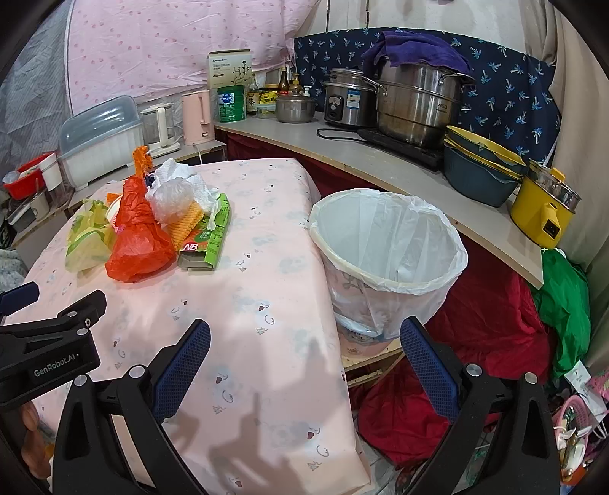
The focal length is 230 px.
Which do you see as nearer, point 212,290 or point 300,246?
point 212,290

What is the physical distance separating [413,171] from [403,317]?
0.397 meters

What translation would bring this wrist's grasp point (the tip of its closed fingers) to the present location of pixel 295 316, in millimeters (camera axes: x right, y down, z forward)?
(-12, 27, 114)

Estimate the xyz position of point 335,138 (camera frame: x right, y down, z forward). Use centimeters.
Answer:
(9.6, -37.9, 69.2)

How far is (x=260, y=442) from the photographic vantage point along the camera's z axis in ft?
0.479

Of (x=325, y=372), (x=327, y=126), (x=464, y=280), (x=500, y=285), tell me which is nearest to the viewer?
(x=325, y=372)

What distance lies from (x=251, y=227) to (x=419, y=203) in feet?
1.000

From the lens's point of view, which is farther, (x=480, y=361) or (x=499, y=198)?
(x=480, y=361)

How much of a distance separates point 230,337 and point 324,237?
25.2cm

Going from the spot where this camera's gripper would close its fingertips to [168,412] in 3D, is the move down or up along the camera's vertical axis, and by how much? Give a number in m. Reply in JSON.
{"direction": "down", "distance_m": 0.020}

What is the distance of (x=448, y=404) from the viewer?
5.8cm

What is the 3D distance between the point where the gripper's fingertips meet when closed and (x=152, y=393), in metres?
0.090

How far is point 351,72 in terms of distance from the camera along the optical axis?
682mm

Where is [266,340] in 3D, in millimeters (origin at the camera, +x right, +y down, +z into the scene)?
(-39, 83, 220)

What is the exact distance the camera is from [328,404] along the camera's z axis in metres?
0.176

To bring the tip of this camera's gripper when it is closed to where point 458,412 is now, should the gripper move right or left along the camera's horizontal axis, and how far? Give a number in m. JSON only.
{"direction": "right", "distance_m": 0.048}

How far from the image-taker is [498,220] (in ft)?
1.294

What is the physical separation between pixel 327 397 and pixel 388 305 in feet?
0.509

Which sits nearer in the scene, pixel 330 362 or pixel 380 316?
pixel 330 362

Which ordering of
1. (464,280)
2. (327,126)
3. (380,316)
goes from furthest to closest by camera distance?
(327,126), (464,280), (380,316)

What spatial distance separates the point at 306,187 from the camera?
1.604 feet

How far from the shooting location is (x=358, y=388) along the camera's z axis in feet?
2.492

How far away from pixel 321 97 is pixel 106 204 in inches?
49.77

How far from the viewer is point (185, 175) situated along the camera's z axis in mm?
376

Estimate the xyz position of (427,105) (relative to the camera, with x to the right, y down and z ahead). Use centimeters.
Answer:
(32.9, -41.0, 48.4)

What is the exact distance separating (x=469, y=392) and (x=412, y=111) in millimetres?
684

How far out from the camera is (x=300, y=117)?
874 millimetres
